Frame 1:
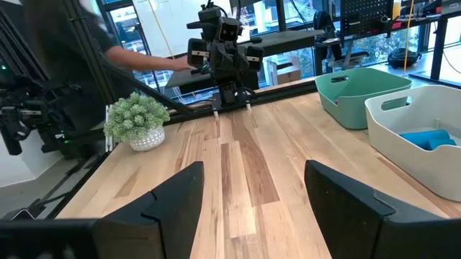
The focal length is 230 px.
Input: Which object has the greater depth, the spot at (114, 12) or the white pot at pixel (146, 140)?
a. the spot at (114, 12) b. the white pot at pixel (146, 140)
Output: a
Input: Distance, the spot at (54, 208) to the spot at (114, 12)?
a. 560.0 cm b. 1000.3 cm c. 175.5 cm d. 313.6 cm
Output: d
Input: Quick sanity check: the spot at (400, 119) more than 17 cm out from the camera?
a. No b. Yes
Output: b
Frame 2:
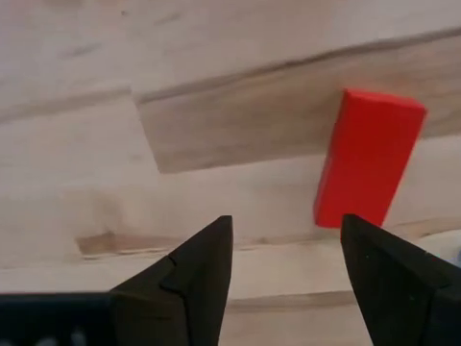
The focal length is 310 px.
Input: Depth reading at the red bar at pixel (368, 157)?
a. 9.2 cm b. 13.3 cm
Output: b
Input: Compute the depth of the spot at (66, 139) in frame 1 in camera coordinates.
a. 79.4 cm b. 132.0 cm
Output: a
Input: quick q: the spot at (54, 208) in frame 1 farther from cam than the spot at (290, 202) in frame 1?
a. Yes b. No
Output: a
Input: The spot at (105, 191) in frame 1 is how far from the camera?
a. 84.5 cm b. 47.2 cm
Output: b
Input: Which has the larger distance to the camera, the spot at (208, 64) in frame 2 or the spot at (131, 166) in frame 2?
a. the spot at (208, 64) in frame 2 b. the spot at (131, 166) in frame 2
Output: b
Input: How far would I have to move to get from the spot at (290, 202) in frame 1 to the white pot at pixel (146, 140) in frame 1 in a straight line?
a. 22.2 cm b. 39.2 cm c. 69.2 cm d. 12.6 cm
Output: b
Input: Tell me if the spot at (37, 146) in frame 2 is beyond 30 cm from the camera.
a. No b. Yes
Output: a
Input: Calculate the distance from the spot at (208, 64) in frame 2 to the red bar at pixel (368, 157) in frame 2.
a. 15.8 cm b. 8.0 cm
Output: b
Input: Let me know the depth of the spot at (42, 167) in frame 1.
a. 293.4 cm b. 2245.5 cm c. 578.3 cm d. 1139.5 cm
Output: a
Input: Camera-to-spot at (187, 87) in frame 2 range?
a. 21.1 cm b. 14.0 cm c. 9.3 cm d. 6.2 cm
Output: b
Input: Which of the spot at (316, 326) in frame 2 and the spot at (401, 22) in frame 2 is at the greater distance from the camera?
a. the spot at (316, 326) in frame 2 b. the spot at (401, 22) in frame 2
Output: a
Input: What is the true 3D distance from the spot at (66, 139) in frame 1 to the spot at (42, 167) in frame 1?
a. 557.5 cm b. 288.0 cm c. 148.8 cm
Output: b
